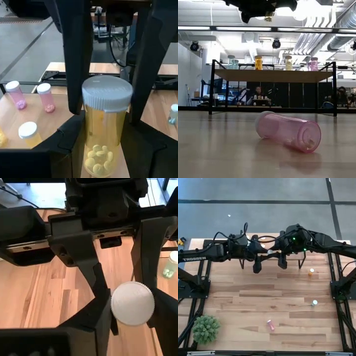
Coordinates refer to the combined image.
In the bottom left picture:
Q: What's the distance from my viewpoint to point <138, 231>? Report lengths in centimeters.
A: About 12.9 centimeters
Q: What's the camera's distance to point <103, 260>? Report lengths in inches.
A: About 21.7 inches
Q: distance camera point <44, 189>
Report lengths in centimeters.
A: About 85.6 centimeters
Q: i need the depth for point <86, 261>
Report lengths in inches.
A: About 5.3 inches
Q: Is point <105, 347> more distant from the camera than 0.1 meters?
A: No
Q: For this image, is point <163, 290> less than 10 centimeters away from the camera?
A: No
